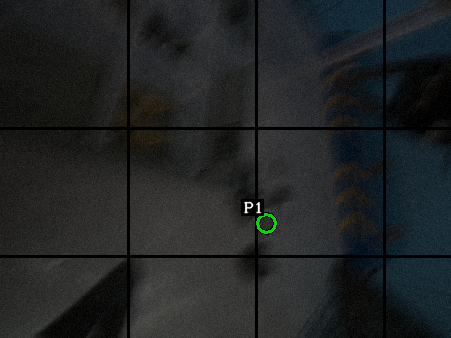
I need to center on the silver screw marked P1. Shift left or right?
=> Right
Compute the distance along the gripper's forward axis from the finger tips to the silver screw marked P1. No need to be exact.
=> Around 16 centimetres
